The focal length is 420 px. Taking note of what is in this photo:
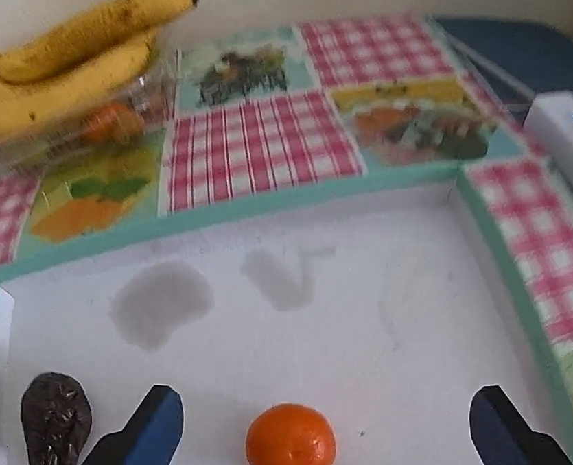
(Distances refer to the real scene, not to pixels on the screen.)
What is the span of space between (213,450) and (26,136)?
261 mm

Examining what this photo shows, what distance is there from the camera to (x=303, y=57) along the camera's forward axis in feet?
1.212

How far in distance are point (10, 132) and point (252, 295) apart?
9.07 inches

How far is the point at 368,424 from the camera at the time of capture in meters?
0.174

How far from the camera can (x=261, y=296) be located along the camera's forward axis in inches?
8.59

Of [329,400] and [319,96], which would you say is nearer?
[329,400]

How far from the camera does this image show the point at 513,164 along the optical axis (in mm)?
254

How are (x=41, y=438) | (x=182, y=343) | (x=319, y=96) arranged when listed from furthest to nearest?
(x=319, y=96), (x=182, y=343), (x=41, y=438)

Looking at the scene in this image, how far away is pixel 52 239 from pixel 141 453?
22.8cm

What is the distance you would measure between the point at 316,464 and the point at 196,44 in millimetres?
409

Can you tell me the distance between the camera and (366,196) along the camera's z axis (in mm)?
229

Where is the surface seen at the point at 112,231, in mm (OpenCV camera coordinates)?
(-96, -2, 220)

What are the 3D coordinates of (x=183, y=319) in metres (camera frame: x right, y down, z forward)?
(-0.055, 0.045, 0.216)

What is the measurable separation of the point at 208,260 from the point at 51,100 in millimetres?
181

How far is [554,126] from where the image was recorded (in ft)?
0.845

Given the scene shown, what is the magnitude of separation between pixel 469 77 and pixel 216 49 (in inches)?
9.65

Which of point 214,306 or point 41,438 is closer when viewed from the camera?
point 41,438

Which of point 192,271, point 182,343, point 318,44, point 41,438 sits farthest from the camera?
point 318,44

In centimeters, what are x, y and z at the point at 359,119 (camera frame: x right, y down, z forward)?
(5.3, -8.5, 30.3)

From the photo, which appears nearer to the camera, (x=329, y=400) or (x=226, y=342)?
(x=329, y=400)

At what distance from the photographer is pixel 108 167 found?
30.2 centimetres

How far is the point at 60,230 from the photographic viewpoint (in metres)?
0.267

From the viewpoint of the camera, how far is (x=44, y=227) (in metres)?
0.271
